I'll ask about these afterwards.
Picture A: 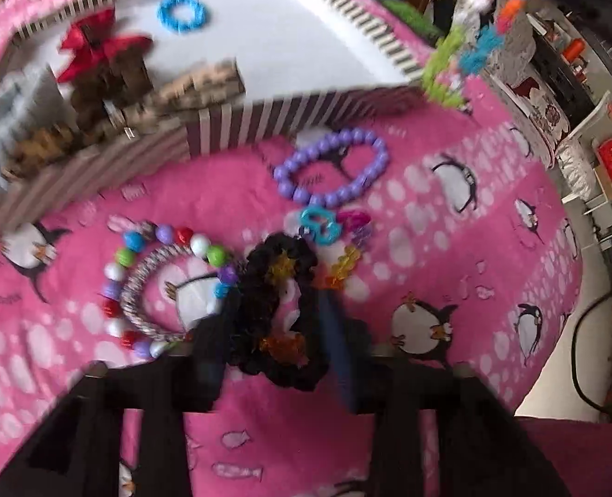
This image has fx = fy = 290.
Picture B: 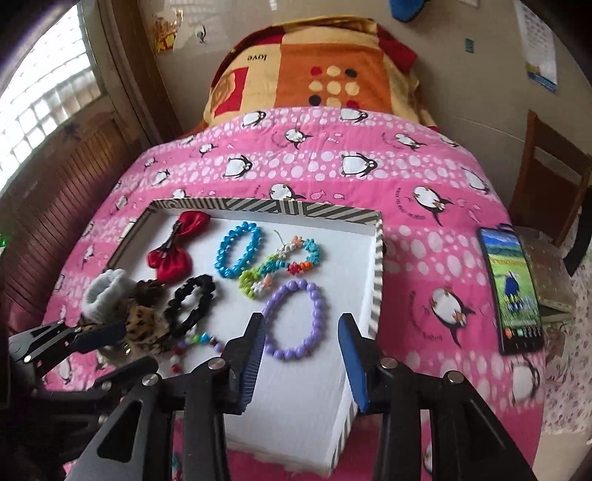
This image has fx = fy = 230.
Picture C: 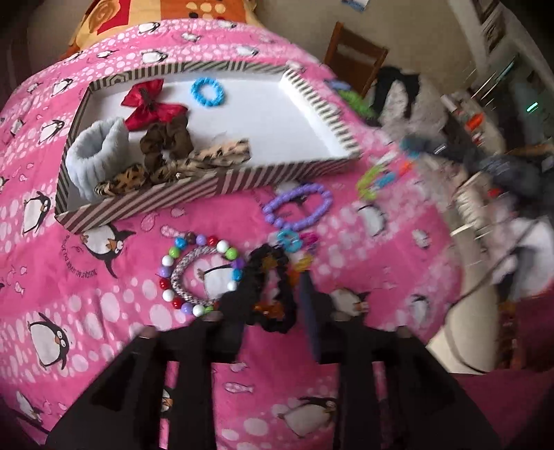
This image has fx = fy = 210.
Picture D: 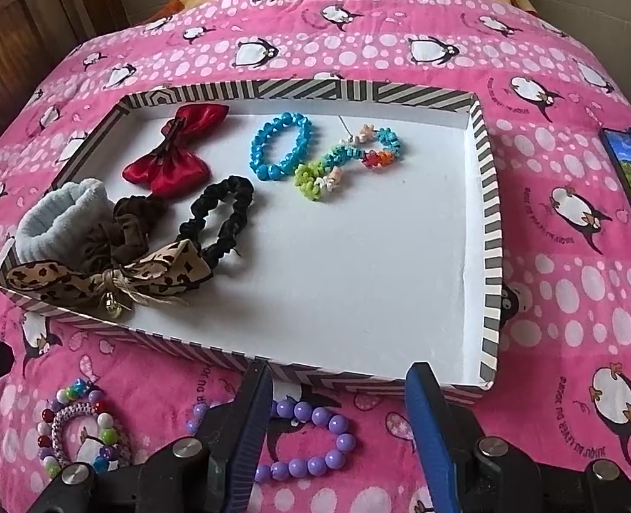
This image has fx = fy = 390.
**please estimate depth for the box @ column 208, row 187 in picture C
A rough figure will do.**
Approximately 17 centimetres.

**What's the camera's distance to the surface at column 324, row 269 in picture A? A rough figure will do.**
Estimated at 15 centimetres.

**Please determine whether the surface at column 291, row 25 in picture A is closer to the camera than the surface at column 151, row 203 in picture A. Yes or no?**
No.

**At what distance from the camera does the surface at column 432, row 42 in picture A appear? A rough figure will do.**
That's 29 centimetres.

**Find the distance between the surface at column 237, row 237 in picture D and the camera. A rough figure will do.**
The surface at column 237, row 237 in picture D sits about 25 centimetres away.

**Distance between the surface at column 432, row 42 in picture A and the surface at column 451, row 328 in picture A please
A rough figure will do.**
It's about 36 centimetres.

